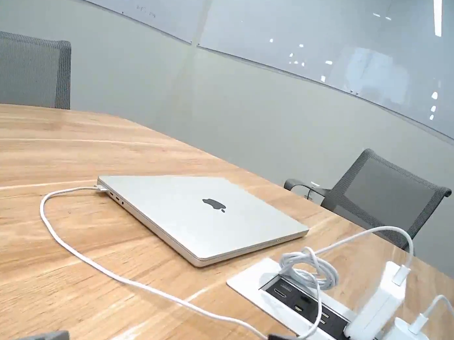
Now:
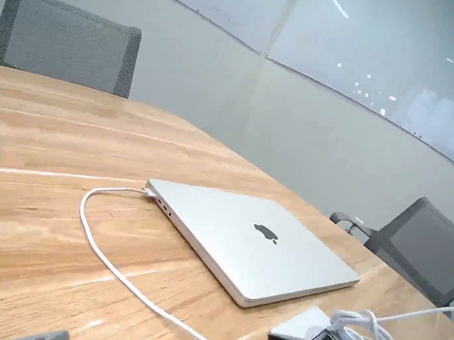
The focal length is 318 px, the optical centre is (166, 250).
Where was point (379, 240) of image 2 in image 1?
[334, 198]
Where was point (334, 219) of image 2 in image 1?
[287, 186]
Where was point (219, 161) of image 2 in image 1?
[166, 151]
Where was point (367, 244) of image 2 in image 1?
[323, 204]
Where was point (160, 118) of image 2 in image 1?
[104, 122]
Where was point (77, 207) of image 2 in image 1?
[36, 211]
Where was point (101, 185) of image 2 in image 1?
[55, 189]
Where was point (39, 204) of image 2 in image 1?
[2, 214]
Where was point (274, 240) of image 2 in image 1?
[222, 209]
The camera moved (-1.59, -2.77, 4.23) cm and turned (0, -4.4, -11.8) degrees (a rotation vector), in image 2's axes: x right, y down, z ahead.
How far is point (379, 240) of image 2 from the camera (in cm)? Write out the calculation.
Same point in image 1: (334, 198)
Lens distortion: too large to triangulate
Estimated depth ≈ 134.2 cm
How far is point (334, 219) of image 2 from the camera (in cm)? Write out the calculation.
Same point in image 1: (287, 186)
Lens distortion: too large to triangulate
Estimated depth ≈ 129.5 cm
